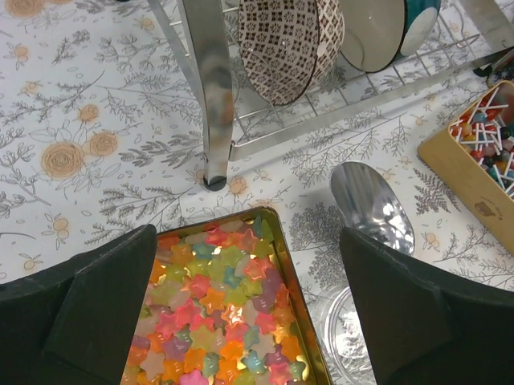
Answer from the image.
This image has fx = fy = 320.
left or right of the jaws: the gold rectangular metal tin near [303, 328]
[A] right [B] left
[A] right
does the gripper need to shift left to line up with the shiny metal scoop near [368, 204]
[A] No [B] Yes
[A] No
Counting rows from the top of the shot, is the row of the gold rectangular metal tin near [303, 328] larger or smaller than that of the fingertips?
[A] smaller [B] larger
[B] larger
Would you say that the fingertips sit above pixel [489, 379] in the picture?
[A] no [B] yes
[B] yes
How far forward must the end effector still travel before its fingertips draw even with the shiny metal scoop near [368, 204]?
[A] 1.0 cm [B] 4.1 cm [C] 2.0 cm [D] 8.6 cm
[D] 8.6 cm
